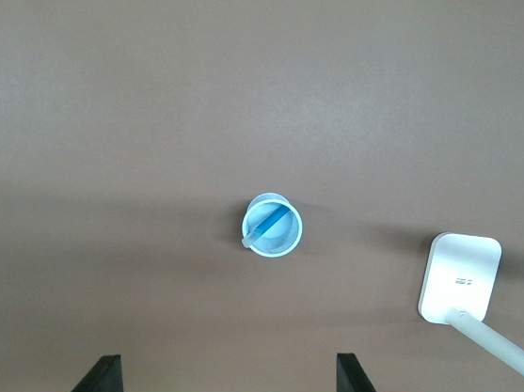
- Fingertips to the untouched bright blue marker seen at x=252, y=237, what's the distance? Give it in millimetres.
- approximately 415 mm
